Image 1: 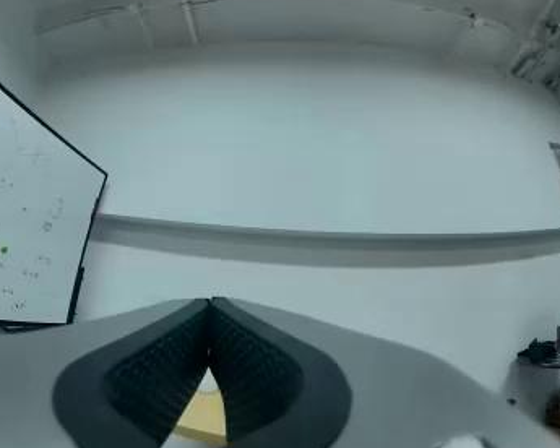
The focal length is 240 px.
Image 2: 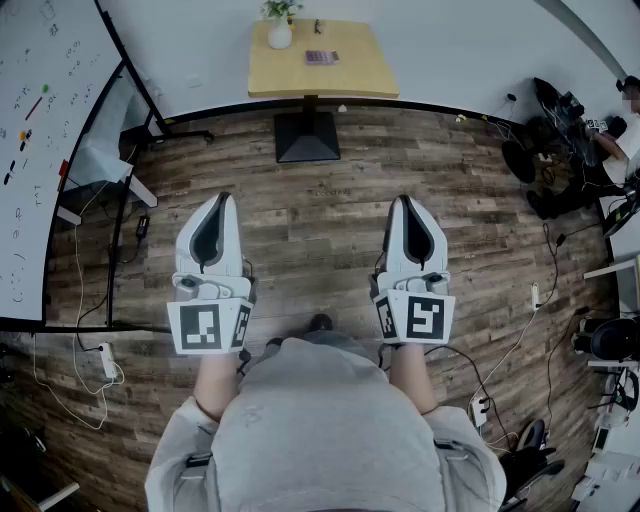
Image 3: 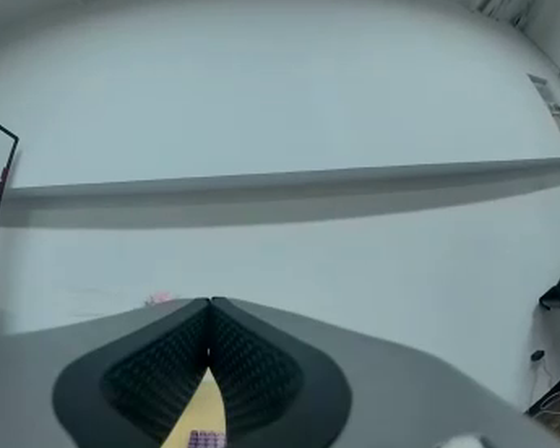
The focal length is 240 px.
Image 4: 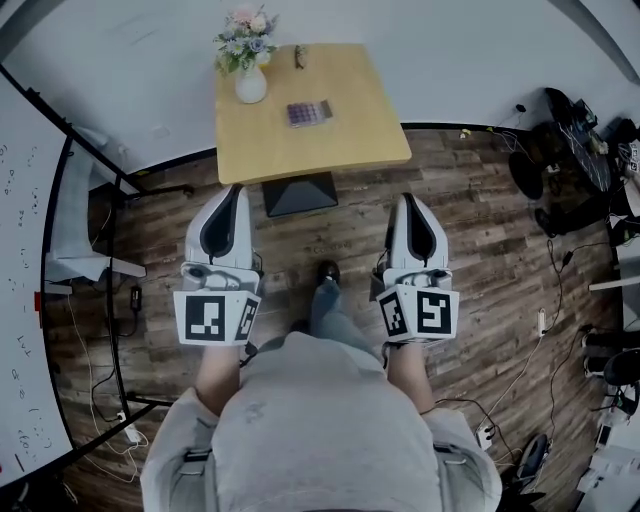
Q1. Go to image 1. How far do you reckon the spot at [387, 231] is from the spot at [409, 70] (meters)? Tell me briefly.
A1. Approximately 1.36 m.

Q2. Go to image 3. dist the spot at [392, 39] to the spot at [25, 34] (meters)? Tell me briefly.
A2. Around 2.56 m, point to point.

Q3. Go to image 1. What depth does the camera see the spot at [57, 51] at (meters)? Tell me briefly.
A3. Around 1.37 m.

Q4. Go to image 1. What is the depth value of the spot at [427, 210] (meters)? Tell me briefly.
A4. Close to 1.33 m.

